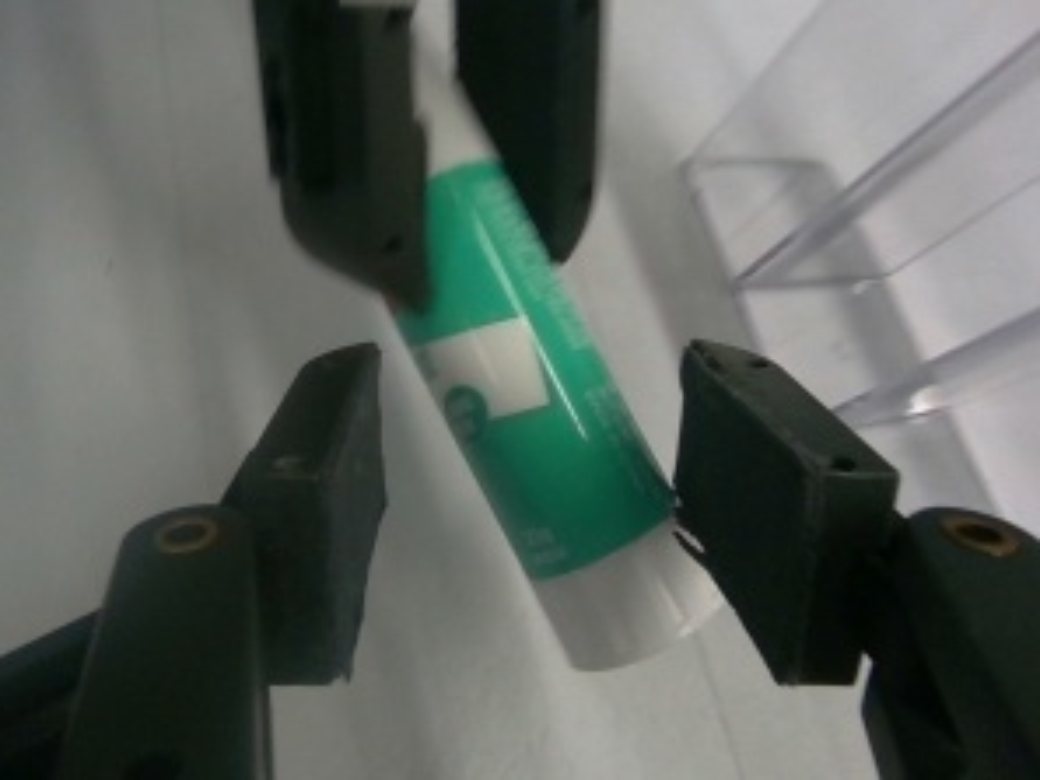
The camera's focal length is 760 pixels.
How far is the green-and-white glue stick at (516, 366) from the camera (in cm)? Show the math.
Real size: about 2.2 cm
Opposite edges: (442, 405), (585, 331)
Size in the image = sqrt((585 - 442)^2 + (405 - 331)^2) = 161 px
Distance from the camera = focal length * real size / size in the image = 760 * 2.2 / 161 = 10.4 cm
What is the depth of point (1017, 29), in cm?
13.4
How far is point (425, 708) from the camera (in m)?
0.139
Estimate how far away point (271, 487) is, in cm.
6.9
